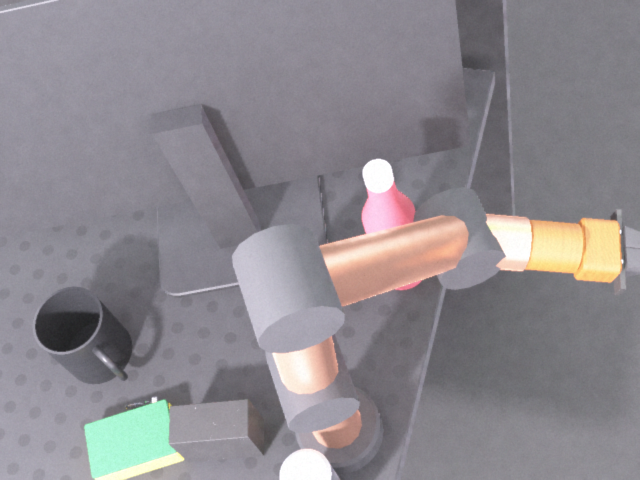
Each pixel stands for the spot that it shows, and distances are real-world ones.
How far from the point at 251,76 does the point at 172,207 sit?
0.349 m

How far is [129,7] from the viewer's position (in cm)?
96.7

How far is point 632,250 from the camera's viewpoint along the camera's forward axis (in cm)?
110.2

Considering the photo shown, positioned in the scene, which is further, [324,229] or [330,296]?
[324,229]

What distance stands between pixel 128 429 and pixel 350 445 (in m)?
0.263

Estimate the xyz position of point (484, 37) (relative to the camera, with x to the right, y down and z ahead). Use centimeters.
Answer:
(21.7, -26.7, 137.7)

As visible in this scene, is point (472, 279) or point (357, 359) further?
point (357, 359)

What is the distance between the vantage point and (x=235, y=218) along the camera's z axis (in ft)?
4.178

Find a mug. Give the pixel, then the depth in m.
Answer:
(74,327), 1.313 m

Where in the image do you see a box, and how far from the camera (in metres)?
(216,430), 1.153 metres

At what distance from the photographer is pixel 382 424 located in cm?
119.2

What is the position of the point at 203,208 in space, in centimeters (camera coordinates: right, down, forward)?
(-13.9, -3.8, 124.4)

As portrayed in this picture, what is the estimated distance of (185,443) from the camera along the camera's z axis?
1.156 meters

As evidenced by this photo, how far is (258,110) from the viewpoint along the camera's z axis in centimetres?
113.0

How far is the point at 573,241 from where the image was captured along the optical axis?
108.9 centimetres

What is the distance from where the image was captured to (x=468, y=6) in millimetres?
1330

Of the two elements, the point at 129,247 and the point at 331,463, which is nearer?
the point at 331,463

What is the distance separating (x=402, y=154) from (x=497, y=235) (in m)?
0.203

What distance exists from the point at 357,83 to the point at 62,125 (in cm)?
31.8
